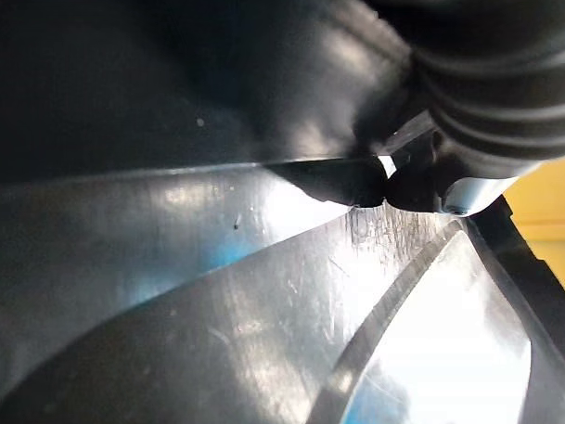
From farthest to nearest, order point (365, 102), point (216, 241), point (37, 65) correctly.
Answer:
point (365, 102)
point (216, 241)
point (37, 65)

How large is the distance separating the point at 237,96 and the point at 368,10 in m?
0.026

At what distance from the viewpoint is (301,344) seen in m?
0.070

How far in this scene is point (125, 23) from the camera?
3.4cm

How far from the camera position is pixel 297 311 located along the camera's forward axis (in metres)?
0.072

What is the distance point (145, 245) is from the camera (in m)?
0.051

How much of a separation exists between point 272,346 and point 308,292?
0.018 meters

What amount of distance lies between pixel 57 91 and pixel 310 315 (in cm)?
6.8

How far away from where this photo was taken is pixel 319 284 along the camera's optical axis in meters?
0.080

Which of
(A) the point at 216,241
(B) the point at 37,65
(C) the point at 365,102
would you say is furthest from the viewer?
(C) the point at 365,102

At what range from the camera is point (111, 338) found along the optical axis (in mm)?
45

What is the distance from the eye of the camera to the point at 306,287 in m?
0.077

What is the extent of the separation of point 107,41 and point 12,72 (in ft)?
0.036

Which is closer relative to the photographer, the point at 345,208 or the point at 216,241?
the point at 216,241

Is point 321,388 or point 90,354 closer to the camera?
point 90,354

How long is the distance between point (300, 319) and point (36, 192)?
2.33 inches

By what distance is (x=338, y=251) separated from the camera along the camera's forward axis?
0.285 ft

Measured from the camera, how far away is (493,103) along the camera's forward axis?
0.135 feet

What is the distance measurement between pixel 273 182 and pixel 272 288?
27mm

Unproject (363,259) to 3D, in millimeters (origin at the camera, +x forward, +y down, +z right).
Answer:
(94, 16, 28)

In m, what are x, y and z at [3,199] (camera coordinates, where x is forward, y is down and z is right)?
(0.039, -0.002, -0.038)

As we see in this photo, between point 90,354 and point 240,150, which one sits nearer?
point 90,354

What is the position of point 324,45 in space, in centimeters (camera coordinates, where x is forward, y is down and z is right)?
(4.6, -2.7, 0.7)
